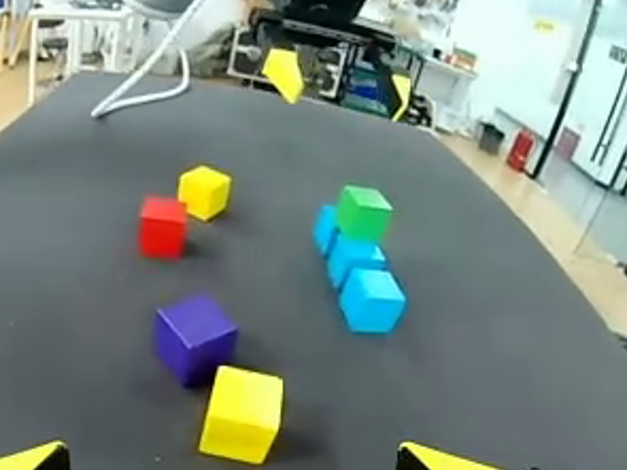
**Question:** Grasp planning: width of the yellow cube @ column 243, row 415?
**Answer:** 30 mm

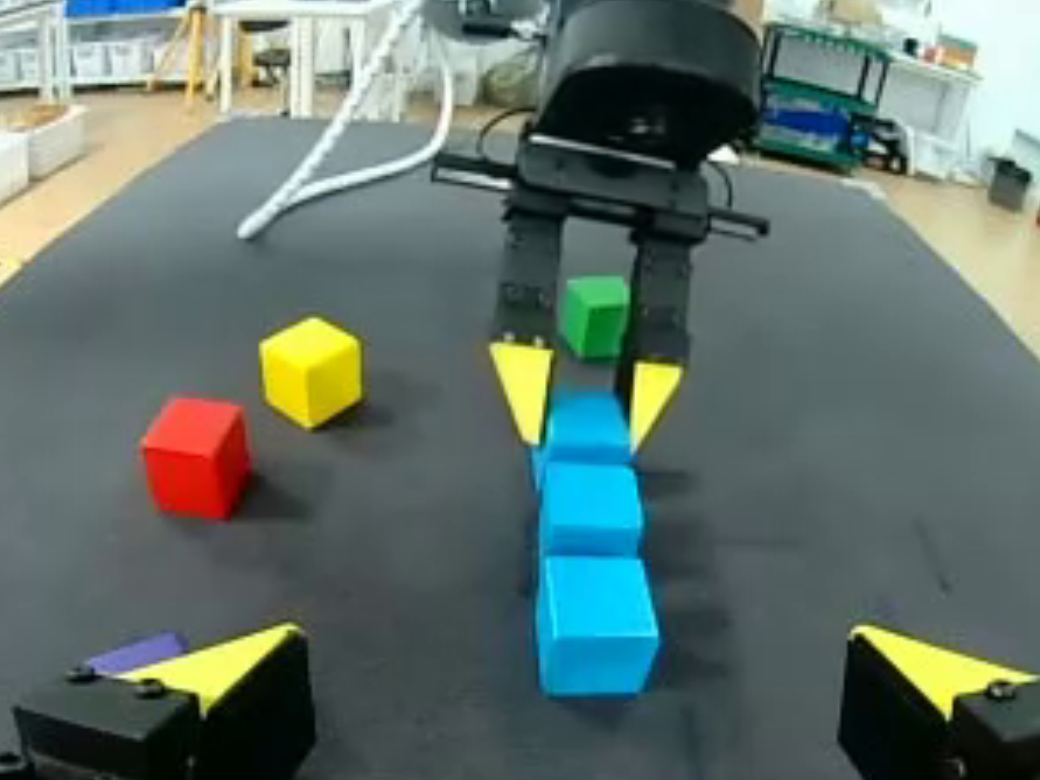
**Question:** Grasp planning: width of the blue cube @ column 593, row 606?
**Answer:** 32 mm

